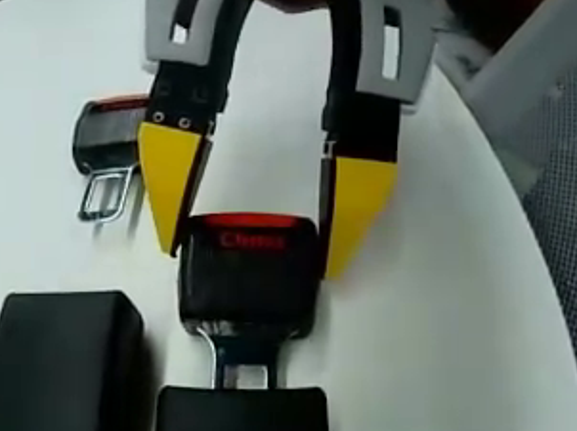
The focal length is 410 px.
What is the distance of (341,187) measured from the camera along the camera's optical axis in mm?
143

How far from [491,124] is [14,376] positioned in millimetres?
334

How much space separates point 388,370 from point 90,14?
436mm

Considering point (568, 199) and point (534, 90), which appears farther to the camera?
point (534, 90)

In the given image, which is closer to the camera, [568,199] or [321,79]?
[568,199]

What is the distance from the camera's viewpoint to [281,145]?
22.6 centimetres

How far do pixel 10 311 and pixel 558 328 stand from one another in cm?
24.5

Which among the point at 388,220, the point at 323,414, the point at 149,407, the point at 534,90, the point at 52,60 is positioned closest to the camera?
the point at 323,414

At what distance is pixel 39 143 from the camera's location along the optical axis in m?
0.219

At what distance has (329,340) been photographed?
15.4cm

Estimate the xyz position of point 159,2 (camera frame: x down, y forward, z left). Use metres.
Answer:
(-0.080, 0.128, 0.041)

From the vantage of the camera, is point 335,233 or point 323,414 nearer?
point 323,414

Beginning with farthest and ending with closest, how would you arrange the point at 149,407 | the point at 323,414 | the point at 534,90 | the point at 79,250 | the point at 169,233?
the point at 534,90
the point at 79,250
the point at 169,233
the point at 149,407
the point at 323,414

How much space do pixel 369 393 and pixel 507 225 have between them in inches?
5.27

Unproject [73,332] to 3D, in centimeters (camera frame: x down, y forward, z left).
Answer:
(3.5, 11.2, 6.8)

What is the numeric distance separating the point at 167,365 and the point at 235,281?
0.139 ft

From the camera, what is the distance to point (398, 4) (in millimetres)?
129

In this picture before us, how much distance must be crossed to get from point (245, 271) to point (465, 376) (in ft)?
0.331

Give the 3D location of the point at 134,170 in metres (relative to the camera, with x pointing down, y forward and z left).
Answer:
(-0.026, 0.196, 0.076)

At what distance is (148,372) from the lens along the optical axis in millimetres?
136

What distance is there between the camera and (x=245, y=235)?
148 millimetres

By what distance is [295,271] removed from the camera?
0.143m

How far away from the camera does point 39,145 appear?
0.217 m
